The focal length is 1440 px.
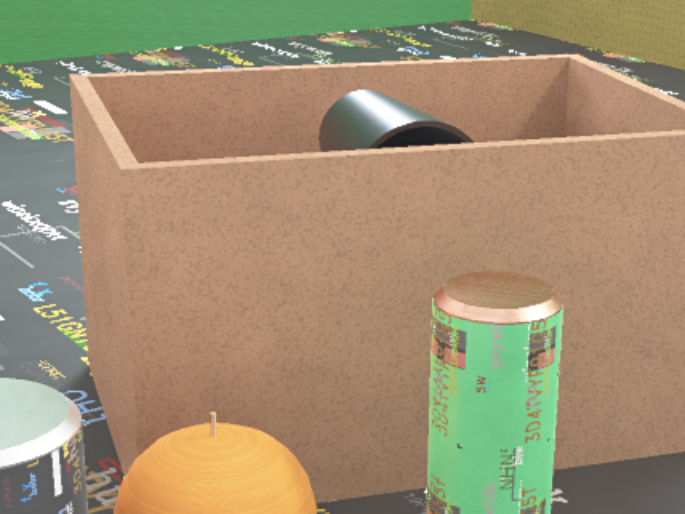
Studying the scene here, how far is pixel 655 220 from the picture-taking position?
2.265ft

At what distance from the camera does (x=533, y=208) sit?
2.199 feet

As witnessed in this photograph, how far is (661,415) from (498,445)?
0.608ft

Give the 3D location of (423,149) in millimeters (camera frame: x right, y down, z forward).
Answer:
(36, -48, 648)

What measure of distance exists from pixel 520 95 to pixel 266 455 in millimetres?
361

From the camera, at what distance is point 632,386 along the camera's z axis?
2.352 feet

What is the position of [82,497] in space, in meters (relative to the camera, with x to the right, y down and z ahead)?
(-0.095, 0.088, 0.529)

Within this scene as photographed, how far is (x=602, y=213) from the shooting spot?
0.681 metres

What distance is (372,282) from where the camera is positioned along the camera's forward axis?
65.9 centimetres

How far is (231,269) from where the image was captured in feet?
2.094

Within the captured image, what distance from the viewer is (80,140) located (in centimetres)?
76.6

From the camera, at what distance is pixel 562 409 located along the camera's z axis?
709 mm

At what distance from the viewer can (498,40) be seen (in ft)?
6.139

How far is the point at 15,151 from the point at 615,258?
758mm

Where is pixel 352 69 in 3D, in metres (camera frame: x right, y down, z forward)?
(0.006, -0.106, 0.827)
